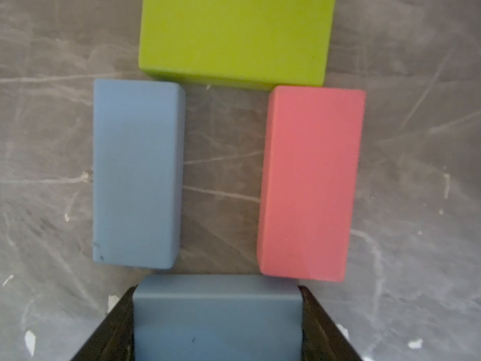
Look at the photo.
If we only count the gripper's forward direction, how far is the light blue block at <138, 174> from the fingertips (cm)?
approximately 0.5 cm
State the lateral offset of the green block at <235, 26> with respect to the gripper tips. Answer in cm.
right: 0.6 cm
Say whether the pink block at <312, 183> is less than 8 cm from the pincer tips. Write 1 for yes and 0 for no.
1
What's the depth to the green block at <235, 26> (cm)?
approximately 7.1 cm
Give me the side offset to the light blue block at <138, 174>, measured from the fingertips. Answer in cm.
left: 2.5 cm
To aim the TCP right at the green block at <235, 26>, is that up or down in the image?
up
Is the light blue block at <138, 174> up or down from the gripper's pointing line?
up
